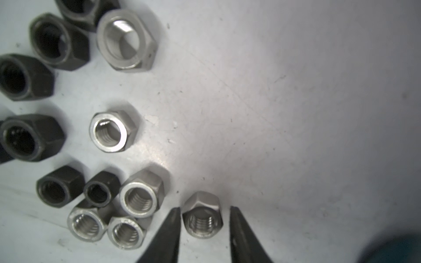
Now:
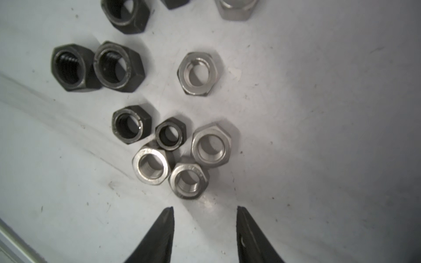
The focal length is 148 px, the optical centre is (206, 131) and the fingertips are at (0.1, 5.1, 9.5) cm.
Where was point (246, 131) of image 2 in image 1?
[177, 172]
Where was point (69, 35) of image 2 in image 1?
out of view
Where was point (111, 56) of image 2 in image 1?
[18, 130]
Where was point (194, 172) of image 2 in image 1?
[129, 224]
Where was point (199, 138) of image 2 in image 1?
[124, 193]
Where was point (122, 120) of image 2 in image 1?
[50, 185]
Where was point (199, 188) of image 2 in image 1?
[137, 239]
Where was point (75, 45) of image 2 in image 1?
out of view
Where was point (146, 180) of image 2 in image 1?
[85, 238]
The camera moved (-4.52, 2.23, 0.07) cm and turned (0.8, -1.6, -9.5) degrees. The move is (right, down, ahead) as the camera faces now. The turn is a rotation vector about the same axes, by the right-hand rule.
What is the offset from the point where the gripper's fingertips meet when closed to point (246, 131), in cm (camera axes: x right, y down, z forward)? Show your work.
In image 1: (177, 172)
Lens distortion: small
Corrected for the turn = (177, 172) rotated by (-0.8, 1.6, 9.5) degrees = (175, 169)
Disparity in x = 175 − 246 = -71 px
Pixels from centre = 175 − 206 = -31 px
Depth = (focal length × move right − pixels from centre × move ahead) / disparity = (148 × (-4.52) − (-31) × 0.07) / (-71) = (-668.96 − (-2.17)) / (-71) = -666.79 / (-71) = 9.4 cm
Right of the camera = (x − centre x) × depth / focal length = (246 − 206) × 9.4 / 148 = 2.5 cm
Down from the camera = (y − centre y) × depth / focal length = (131 − 131) × 9.4 / 148 = 0.0 cm
Offset = (right, down, depth) − fingertips = (2.5, 0.0, 9.4) − (0.1, 5.1, 9.5) = (2.4, -5.1, -0.1) cm
Would closing now pinch that exact spot? no
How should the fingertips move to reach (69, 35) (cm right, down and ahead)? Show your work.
In image 1: out of view, so can't triangulate
Depth by eye ≈ 9.1 cm
Right of the camera ≈ -8.5 cm
Down from the camera ≈ -5.6 cm
Offset = (right, down, depth) − fingertips = (-8.5, -5.6, 9.1) − (0.1, 5.1, 9.5) = (-8.6, -10.7, -0.4) cm
Would closing now pinch that exact spot? no
